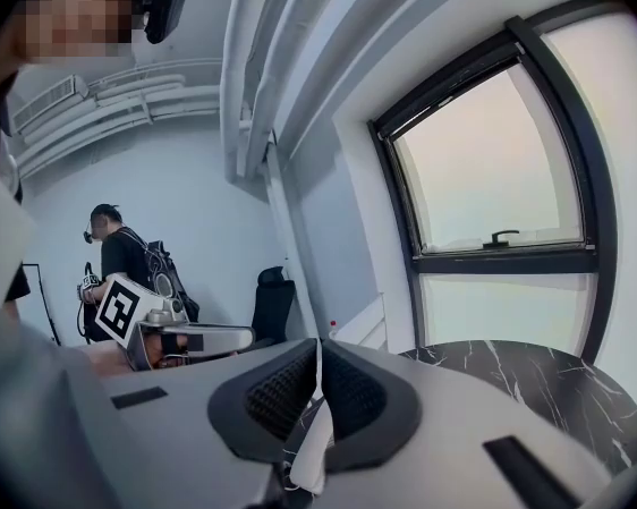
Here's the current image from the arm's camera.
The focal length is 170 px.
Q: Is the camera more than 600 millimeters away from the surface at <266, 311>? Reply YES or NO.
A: YES
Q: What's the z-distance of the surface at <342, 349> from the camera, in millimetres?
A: 88
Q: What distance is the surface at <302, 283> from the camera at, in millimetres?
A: 1338
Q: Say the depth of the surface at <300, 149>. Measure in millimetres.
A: 1233
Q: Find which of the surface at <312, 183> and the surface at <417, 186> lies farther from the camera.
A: surface at <312, 183>
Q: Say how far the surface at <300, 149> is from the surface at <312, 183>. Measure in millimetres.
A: 331
